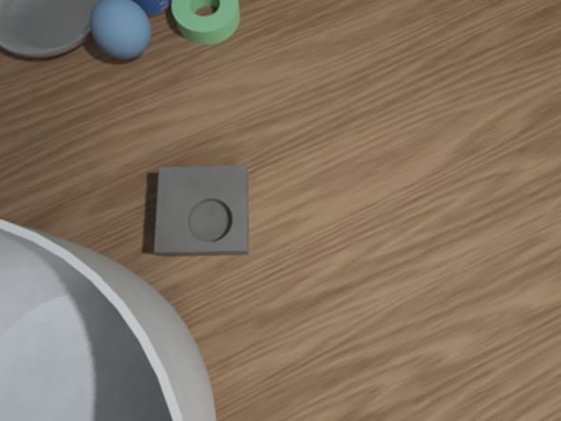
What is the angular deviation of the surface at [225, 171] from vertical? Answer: 90°
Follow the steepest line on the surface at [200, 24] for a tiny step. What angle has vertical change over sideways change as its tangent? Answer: 0°
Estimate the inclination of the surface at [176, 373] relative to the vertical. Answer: 0°
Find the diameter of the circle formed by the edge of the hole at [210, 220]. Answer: 3.8 cm
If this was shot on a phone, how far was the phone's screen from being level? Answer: 13°
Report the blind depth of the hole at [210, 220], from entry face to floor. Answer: 0.9 cm
